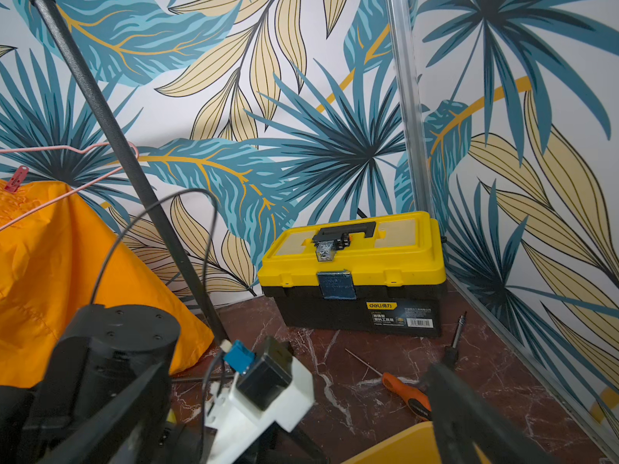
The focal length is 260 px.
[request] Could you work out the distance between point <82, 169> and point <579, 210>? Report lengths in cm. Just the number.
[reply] 98.0
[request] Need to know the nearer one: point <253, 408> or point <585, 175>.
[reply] point <253, 408>
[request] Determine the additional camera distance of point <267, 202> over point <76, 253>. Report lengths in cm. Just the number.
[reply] 24.6
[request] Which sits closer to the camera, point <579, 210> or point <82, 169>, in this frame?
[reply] point <579, 210>
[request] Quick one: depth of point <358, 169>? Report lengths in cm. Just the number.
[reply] 69.7
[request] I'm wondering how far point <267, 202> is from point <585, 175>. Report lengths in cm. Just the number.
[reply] 59.0
